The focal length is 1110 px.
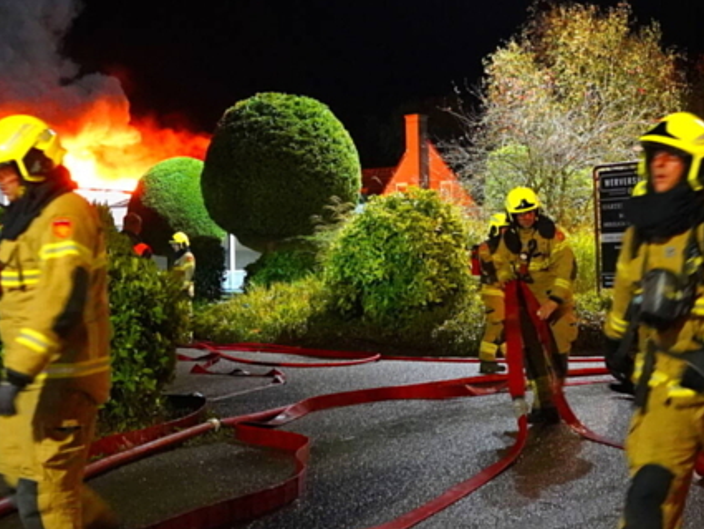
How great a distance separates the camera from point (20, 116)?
14.9ft

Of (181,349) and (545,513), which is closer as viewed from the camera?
(545,513)

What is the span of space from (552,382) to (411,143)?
63.9 feet

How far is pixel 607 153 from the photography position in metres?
21.8

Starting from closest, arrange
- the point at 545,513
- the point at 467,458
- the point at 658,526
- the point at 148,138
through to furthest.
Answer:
the point at 658,526 < the point at 545,513 < the point at 467,458 < the point at 148,138

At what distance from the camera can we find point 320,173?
2088 cm

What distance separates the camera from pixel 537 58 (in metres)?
25.0

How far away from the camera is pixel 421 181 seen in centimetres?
2373

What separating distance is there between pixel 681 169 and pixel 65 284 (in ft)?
7.90

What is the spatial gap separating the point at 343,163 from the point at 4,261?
16.8 metres

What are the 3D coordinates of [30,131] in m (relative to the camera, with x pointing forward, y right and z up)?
(4.61, -1.34, 0.55)

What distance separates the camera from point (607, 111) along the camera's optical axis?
2271cm

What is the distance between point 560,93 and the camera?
23.6 m

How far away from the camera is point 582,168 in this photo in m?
21.5

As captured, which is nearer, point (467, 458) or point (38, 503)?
point (38, 503)

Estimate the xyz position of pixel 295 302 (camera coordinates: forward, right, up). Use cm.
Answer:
(1667, -84, -56)

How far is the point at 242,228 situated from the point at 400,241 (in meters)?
7.61

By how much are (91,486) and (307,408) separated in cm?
262

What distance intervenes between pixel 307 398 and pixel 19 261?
18.8 ft

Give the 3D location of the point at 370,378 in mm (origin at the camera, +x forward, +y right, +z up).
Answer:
(11898, 196, -1205)

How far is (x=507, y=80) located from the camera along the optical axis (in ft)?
76.9

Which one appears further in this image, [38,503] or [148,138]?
[148,138]

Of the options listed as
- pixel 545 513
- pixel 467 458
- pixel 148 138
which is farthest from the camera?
pixel 148 138
